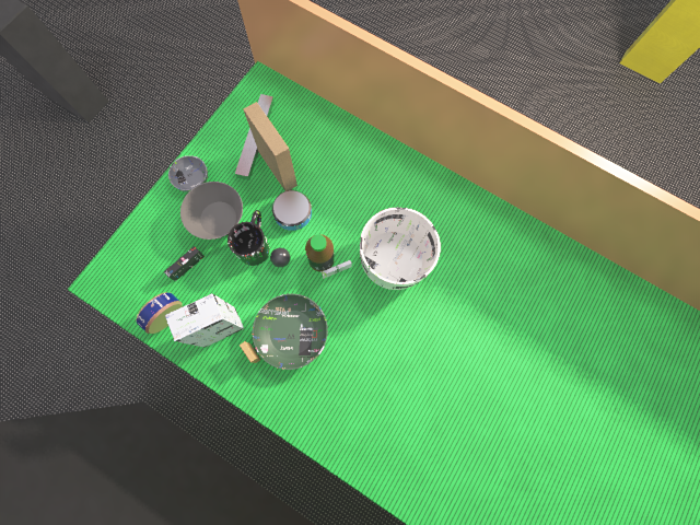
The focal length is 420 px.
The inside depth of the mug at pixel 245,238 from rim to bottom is 7.8 centimeters.
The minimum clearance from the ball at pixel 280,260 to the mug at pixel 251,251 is 0.9 centimeters.
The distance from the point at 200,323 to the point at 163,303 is 14.2 centimeters.
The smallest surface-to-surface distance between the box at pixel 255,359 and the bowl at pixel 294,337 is 0.8 centimeters.
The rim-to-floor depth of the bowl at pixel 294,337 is 3.1 centimeters.
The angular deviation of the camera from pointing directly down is 15 deg.
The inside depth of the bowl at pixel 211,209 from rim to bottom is 5.0 centimeters.
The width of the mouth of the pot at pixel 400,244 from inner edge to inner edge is 14.8 centimeters.
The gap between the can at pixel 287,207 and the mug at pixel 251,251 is 2.4 centimeters.
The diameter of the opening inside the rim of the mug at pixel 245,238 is 6.6 centimeters.
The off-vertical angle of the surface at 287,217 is 89 deg.
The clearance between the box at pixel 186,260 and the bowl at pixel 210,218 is 2.2 centimeters.
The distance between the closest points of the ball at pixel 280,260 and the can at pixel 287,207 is 4.7 centimeters.
